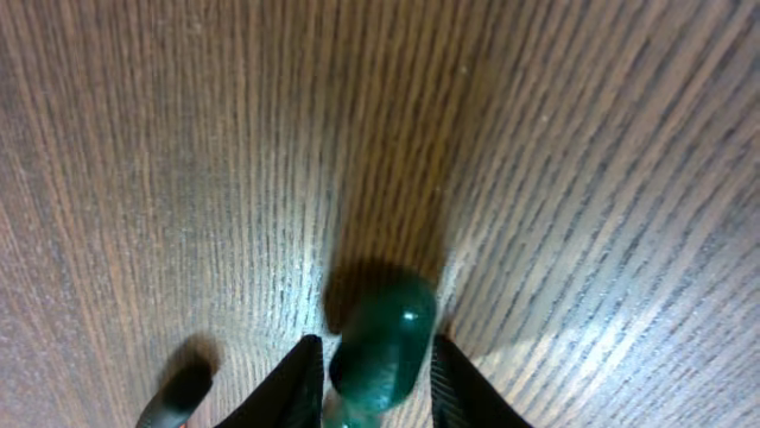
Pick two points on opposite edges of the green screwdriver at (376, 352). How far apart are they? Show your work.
True size ≈ 2.0 cm
Edges: (341, 339), (419, 370)
Size in the image = √((419 − 341)² + (370 − 339)²) = 84 px
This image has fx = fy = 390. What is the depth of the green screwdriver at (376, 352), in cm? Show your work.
Depth = focal length × true size ÷ size in the image = 390 × 2.0 ÷ 84 = 9.3 cm
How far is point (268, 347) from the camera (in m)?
0.109
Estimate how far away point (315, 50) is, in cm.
6.8
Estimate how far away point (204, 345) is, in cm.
11.4
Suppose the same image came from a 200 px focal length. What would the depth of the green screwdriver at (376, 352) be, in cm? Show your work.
Depth = focal length × true size ÷ size in the image = 200 × 2.0 ÷ 84 = 4.8 cm
